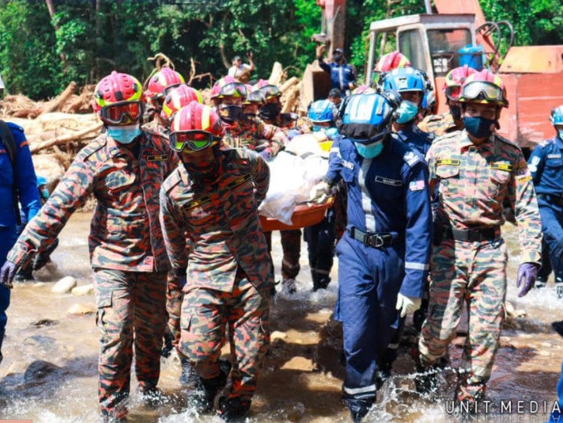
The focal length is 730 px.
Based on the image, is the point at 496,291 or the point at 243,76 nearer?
the point at 496,291

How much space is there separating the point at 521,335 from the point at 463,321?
2.31ft

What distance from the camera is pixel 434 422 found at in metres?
4.65

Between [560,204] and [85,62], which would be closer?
[560,204]

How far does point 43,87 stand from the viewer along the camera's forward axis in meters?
24.1

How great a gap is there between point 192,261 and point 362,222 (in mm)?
1048

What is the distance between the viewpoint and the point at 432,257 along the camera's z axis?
462 cm

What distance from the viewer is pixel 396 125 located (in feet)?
17.8

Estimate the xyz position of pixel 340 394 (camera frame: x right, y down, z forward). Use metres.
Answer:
(0.41, 1.29, 5.13)

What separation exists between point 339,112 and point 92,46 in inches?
784

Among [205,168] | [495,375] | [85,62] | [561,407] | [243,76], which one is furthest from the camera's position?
[85,62]

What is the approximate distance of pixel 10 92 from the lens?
79.0 feet

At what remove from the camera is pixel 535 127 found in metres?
10.4

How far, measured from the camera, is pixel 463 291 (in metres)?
4.54

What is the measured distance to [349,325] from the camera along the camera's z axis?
4289 millimetres

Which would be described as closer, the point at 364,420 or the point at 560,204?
the point at 364,420

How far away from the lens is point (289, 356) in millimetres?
5863

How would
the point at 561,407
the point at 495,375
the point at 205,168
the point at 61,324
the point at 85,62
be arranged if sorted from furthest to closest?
the point at 85,62 > the point at 61,324 > the point at 495,375 > the point at 205,168 > the point at 561,407

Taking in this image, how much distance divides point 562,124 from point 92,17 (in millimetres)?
18453

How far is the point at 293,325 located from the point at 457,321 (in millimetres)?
2353

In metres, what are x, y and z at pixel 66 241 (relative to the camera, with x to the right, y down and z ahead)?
(-3.04, 0.43, 10.31)

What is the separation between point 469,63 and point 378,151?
22.8 feet

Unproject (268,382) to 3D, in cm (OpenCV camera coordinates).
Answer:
(-9, 125, 532)
